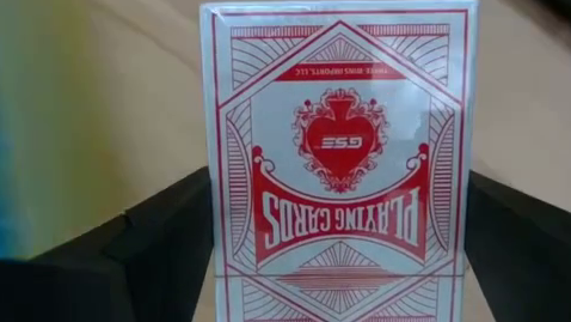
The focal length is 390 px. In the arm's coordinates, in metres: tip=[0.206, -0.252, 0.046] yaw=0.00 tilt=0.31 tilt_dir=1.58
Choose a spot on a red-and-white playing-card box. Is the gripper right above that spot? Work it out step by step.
Red-and-white playing-card box: at (339, 140)
Spot straight below the gripper: (339, 185)
Offset right in the picture ≈ -0.002 m
Offset up in the picture ≈ 0.014 m
Picture right, in the arm's axes = (cos(yaw), sin(yaw)) = (cos(0.00), sin(0.00)) = (1.000, 0.000)
Picture up, in the arm's axes = (-sin(yaw), cos(yaw)) = (0.000, 1.000)
Move = offset right × picture right + offset up × picture up = -0.002 × (1.000, 0.000) + 0.014 × (0.000, 1.000) = (-0.002, 0.014) m
New position = tip + move = (0.206, -0.252) + (-0.002, 0.014) = (0.204, -0.238) m
Distance to move = √((-0.002)² + 0.014²) = 0.014 m
Lined up (within 0.02 m)? 0.014 < 0.02, so yes
